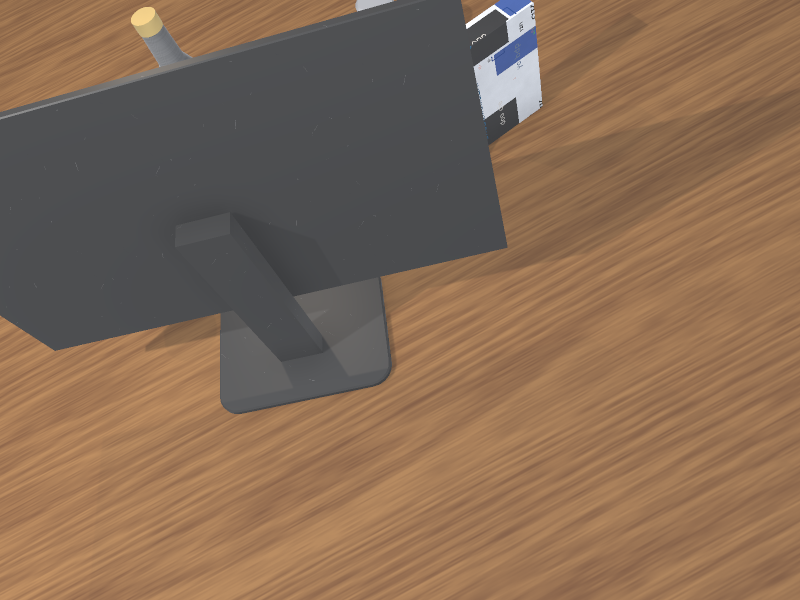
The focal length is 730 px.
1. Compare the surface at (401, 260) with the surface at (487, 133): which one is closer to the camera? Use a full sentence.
Between the surface at (401, 260) and the surface at (487, 133), the one that comes first in depth is the surface at (401, 260).
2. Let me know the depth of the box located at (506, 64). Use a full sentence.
Measured from the camera, the box located at (506, 64) is 0.912 meters away.
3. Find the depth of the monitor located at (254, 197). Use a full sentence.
The distance from the camera to the monitor located at (254, 197) is 0.671 meters.
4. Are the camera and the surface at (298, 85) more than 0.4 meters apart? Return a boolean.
True
